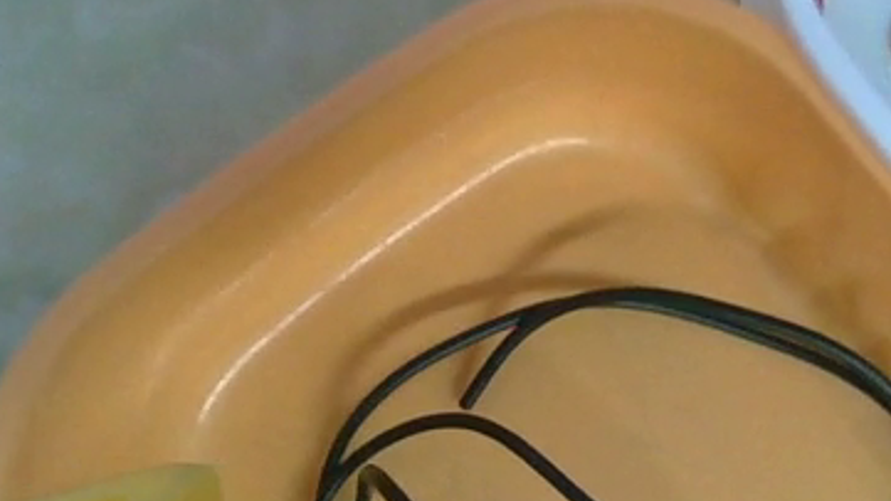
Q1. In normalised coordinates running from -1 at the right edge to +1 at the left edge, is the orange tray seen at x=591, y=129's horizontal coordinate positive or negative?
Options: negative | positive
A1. negative

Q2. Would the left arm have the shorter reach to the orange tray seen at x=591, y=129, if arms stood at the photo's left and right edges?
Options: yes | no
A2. no

